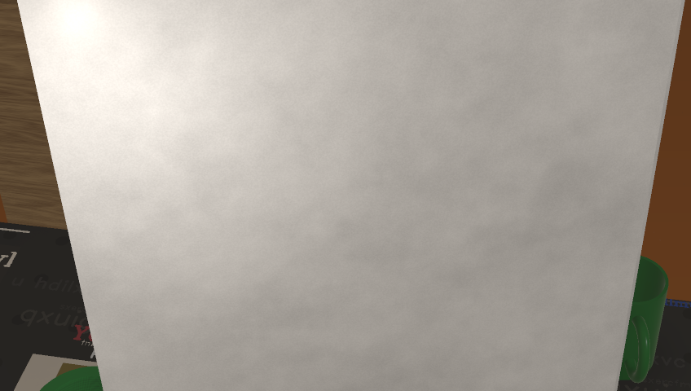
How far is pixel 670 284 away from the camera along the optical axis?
8.337ft

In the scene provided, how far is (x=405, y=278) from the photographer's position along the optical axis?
642mm

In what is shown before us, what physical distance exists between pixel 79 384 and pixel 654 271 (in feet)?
1.719

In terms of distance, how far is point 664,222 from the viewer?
8.819ft

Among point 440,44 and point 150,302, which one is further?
point 150,302

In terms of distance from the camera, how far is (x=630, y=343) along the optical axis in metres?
1.112

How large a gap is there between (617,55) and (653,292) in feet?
1.948

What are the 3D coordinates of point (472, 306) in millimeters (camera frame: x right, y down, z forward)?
(68, 60, 667)

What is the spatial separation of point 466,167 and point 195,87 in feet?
0.471

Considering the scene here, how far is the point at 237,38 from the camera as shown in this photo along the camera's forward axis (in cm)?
52.9

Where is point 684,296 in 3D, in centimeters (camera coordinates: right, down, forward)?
(68.3, 20.5, 251.3)

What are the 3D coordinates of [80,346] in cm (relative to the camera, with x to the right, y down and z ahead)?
(-25.4, 14.5, 119.2)

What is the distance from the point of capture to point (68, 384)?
3.592ft

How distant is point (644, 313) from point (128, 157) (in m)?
0.655

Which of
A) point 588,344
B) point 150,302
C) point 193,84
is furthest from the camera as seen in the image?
point 588,344

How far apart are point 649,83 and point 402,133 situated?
0.403 ft

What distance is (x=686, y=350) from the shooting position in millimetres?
1170

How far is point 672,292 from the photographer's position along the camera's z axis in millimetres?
2523

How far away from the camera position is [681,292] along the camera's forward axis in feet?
8.281

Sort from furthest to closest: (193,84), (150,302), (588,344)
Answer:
1. (588,344)
2. (150,302)
3. (193,84)

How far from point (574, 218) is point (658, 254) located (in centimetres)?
204.3

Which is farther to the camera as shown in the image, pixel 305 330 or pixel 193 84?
pixel 305 330
